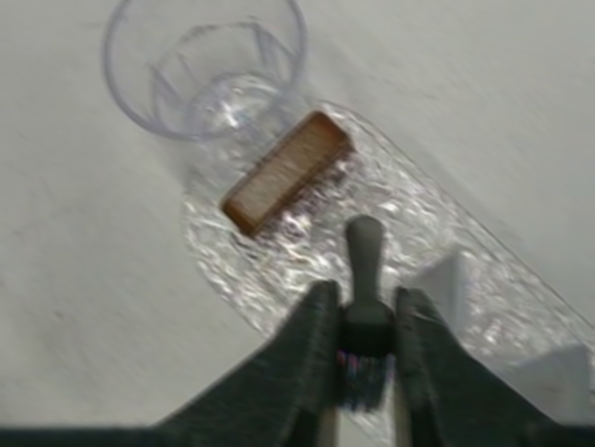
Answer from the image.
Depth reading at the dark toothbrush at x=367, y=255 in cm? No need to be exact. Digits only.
14
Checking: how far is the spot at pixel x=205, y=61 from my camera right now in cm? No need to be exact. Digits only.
38
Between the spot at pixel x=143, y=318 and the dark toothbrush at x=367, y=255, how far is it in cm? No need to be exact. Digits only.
27
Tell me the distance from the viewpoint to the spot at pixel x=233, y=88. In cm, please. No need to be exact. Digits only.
40
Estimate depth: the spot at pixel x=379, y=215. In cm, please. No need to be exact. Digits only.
38
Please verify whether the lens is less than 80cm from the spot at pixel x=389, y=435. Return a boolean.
true
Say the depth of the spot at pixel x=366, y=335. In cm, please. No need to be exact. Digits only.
13
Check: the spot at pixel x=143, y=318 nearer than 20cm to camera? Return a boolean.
false
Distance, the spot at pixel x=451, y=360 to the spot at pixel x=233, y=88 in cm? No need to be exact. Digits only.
32
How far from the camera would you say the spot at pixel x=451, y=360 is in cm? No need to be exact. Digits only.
10
